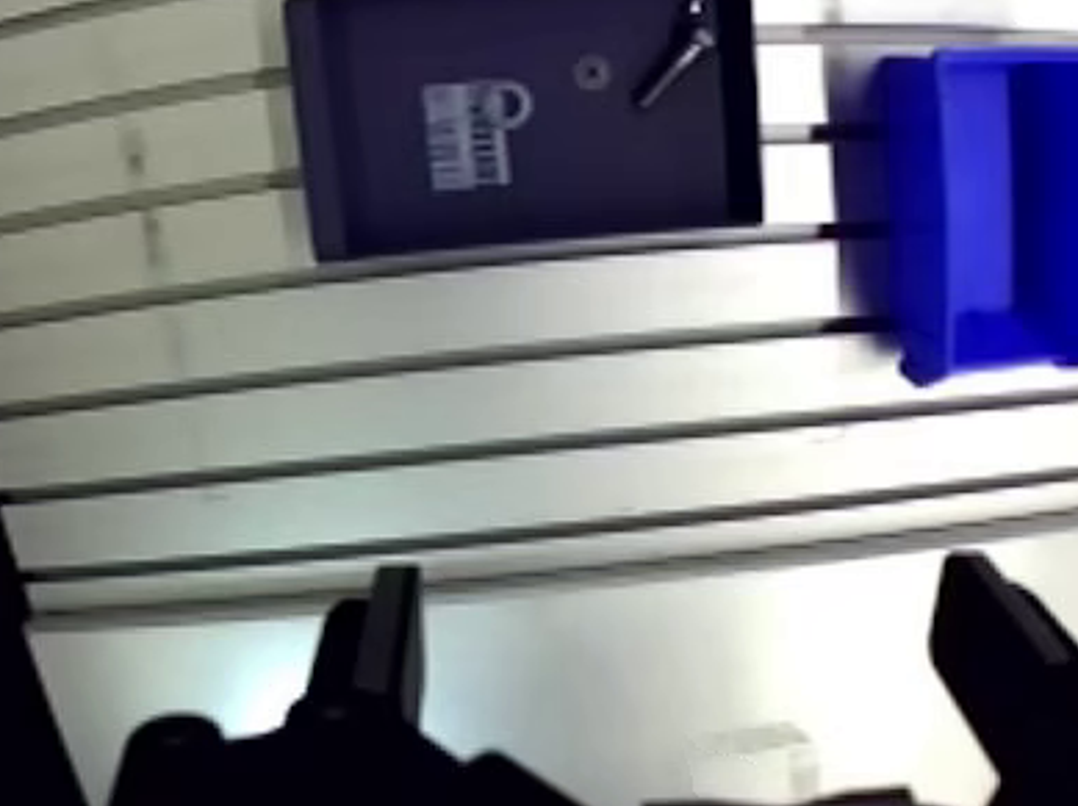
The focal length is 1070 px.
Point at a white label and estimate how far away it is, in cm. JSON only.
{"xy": [472, 134], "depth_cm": 48.0}
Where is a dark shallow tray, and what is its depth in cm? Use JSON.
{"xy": [394, 59], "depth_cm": 46.6}
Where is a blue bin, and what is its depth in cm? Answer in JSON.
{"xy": [1004, 164], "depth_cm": 49.2}
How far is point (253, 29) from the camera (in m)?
0.46
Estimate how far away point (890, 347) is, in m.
0.53
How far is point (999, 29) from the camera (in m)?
0.47
